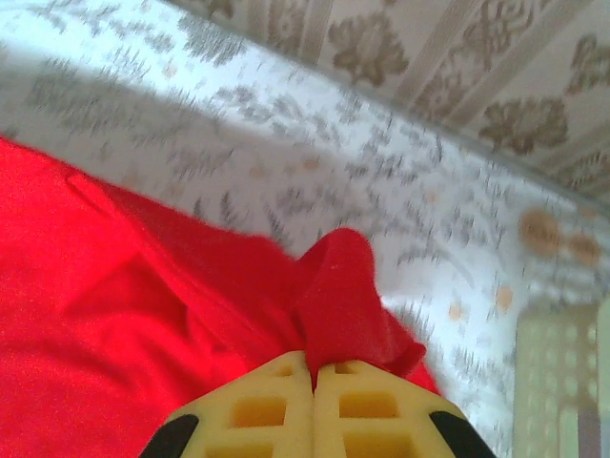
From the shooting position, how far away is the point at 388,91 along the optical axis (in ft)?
1.06

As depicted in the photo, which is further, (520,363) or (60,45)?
(60,45)

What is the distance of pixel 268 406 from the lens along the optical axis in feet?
0.23

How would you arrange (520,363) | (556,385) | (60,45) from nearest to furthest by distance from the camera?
(556,385) → (520,363) → (60,45)

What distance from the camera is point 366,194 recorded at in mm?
285

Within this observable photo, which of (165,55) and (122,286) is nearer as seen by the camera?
(122,286)

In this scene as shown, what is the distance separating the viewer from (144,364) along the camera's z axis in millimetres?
222

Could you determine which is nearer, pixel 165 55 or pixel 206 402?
pixel 206 402

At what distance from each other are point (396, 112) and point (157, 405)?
10.91 inches

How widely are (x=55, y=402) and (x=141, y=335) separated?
0.190 feet

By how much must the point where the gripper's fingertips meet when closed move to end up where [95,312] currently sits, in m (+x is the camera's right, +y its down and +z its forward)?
(-0.132, 0.016, 0.134)

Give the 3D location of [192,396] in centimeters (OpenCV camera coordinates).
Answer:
(-6.8, 9.9, 21.8)

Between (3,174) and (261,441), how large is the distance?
0.857ft

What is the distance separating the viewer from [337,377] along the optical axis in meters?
0.08

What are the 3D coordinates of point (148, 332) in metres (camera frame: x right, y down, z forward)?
(-0.097, 0.063, 0.226)

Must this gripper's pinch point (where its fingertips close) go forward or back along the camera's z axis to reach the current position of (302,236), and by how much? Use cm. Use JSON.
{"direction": "forward", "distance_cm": 17.5}

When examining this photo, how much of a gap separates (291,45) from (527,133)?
0.695ft

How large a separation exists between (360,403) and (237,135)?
0.24 metres

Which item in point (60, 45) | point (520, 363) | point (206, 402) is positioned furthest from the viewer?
point (60, 45)

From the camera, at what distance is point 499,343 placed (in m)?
0.27

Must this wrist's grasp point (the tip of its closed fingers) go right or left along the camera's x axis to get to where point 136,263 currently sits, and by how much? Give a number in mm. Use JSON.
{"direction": "left", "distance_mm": 113}

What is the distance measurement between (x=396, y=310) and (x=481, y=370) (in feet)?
0.24

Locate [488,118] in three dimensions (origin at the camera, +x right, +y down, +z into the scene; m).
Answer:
(0.150, -0.091, 0.306)

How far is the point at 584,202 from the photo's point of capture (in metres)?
0.32

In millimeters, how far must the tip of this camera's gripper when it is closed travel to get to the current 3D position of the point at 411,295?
191

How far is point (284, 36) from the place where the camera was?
0.32 m

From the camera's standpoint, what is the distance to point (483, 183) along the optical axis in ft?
1.00
